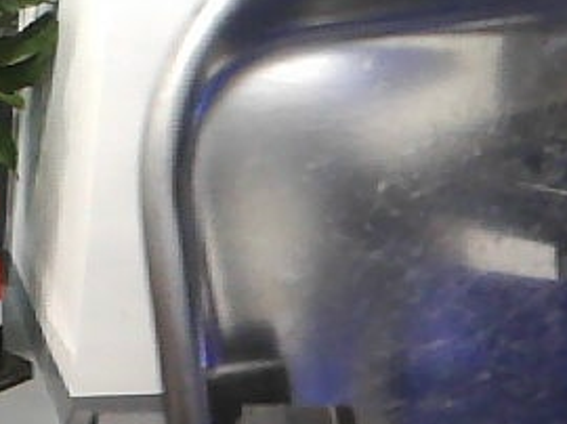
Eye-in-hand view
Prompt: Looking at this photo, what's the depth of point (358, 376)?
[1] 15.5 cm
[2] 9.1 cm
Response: 1

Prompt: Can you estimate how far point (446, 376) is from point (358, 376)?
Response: 1.6 cm.

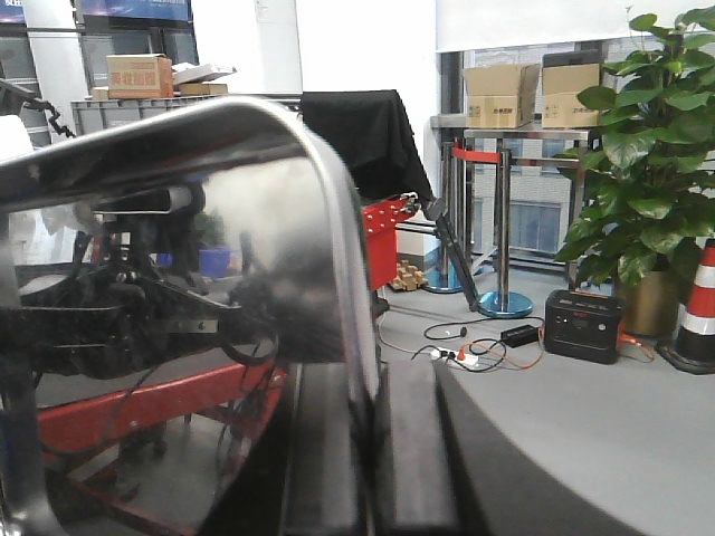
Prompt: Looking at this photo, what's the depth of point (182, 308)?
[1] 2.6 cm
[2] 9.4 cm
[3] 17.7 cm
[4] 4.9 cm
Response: 3

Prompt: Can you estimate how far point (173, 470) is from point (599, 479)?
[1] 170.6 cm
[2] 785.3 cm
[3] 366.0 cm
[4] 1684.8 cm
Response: 1

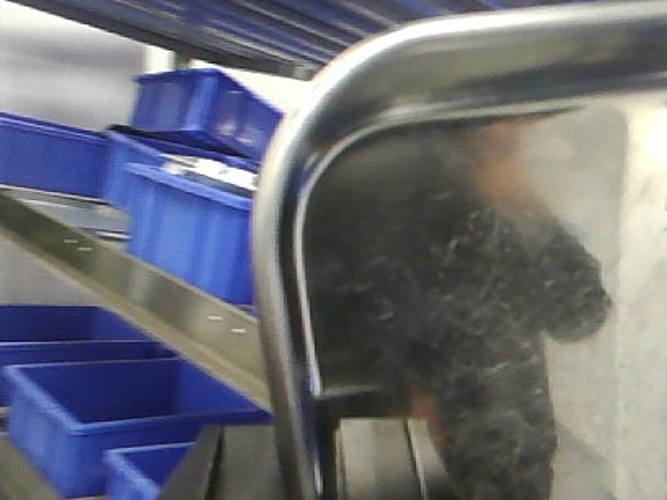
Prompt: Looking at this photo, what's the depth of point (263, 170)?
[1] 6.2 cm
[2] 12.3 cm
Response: 2

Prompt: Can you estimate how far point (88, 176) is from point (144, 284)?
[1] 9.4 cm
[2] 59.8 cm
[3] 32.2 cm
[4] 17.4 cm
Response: 2

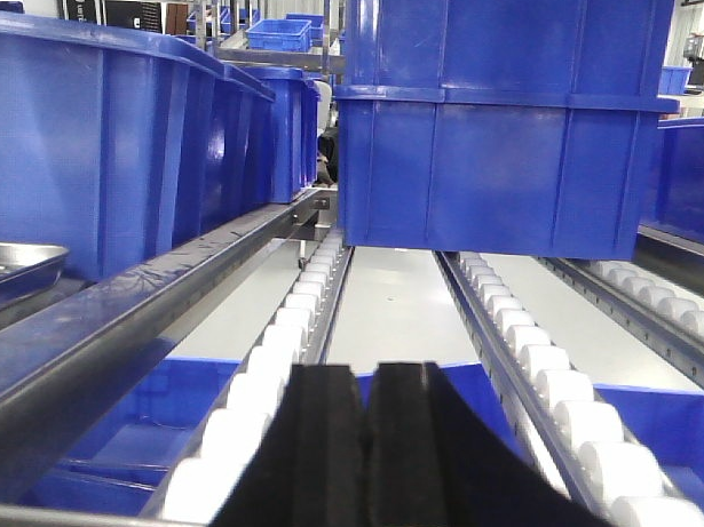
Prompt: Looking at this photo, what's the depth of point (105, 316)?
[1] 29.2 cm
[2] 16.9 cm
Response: 1

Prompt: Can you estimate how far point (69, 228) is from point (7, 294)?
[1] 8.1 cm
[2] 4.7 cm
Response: 1

